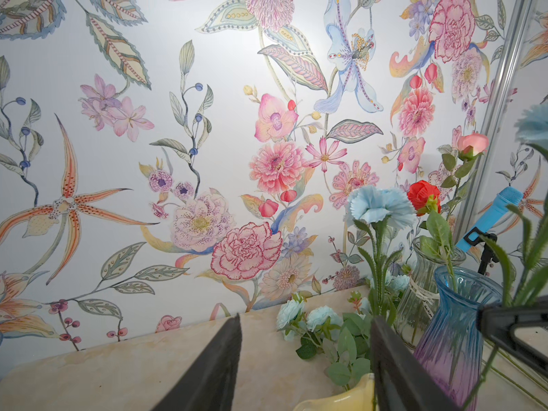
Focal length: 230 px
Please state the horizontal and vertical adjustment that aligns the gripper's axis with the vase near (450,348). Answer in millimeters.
The sideways and vertical offset from the gripper's axis to the vase near (450,348) is 223 millimeters to the right and 265 millimeters down.
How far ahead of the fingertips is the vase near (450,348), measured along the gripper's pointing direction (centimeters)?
15.8 centimeters in the pointing direction.
